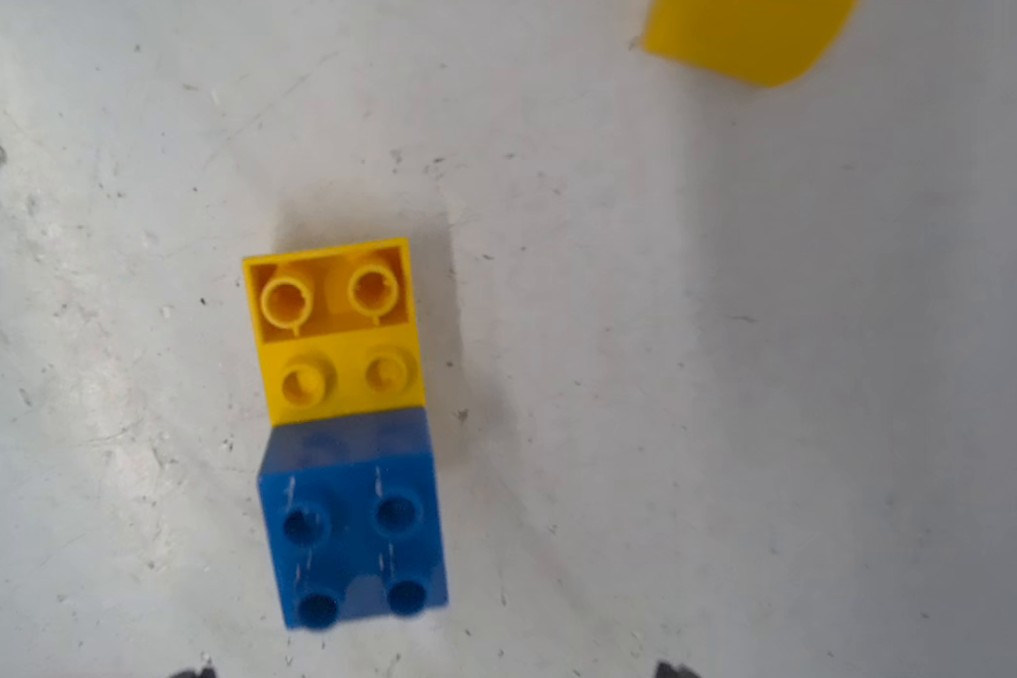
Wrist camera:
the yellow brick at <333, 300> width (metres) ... 0.030
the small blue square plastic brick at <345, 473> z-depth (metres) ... 0.114
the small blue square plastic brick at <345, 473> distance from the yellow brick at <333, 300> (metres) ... 0.033
